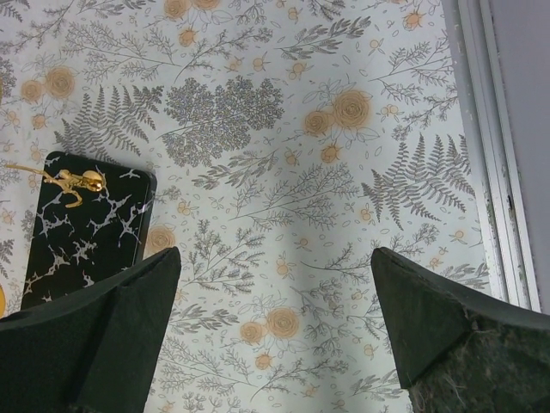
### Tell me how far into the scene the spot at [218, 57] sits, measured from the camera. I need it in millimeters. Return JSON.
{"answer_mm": 399}

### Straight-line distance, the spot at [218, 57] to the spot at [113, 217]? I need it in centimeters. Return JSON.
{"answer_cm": 22.9}

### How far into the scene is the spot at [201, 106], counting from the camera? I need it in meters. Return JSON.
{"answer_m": 0.405}

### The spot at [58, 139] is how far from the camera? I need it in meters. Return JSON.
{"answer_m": 0.427}

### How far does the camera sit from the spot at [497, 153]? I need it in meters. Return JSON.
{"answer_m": 0.384}

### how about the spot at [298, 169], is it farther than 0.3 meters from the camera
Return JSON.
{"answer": true}

